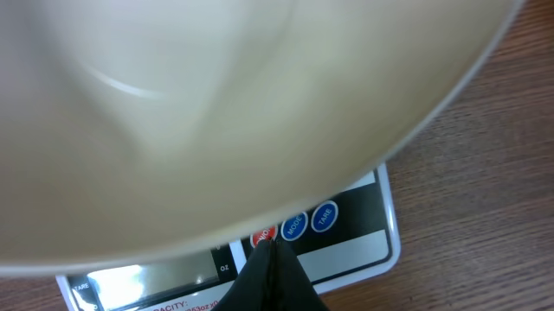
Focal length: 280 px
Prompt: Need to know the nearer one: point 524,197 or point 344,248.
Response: point 344,248

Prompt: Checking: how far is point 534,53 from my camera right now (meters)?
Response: 0.162

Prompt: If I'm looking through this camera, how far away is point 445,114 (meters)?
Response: 0.157

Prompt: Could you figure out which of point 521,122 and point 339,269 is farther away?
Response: point 521,122

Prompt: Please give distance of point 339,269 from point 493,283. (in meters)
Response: 0.101

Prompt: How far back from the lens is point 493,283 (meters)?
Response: 0.161

